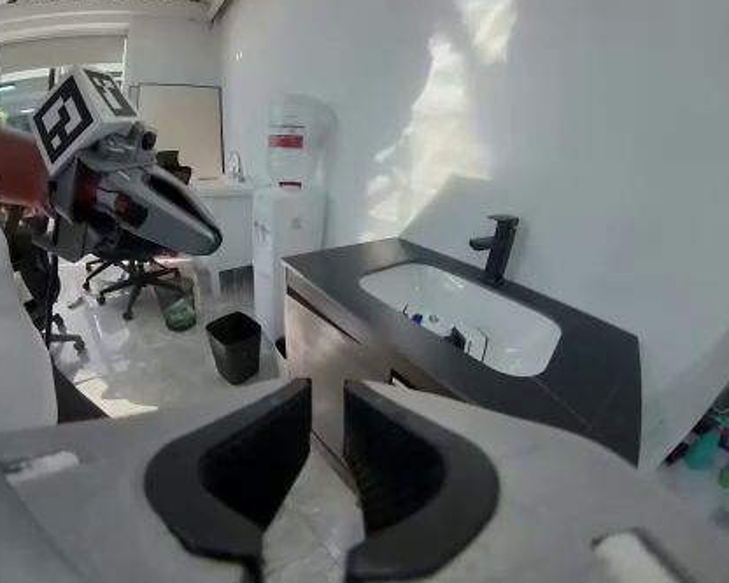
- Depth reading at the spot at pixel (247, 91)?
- 1.62 m
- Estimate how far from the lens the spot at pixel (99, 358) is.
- 1.00 m
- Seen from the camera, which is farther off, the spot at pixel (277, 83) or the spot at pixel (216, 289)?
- the spot at pixel (216, 289)
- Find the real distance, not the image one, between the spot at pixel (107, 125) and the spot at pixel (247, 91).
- 2.23 m
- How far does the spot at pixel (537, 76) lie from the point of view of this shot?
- 0.49 m
